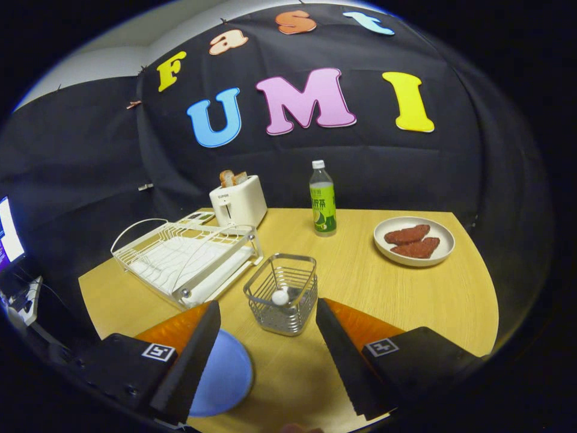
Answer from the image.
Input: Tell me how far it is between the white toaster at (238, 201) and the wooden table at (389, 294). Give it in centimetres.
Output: That's roughly 45.4 centimetres.
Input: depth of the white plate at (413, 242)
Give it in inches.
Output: 14.9 inches from the camera.
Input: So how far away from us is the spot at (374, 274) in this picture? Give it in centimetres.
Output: It's roughly 32.6 centimetres from the lens.
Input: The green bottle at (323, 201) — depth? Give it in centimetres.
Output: 46.2 centimetres, roughly.
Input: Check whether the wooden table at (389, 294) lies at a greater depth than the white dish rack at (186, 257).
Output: no
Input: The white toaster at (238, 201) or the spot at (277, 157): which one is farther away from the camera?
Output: Probably the spot at (277, 157).
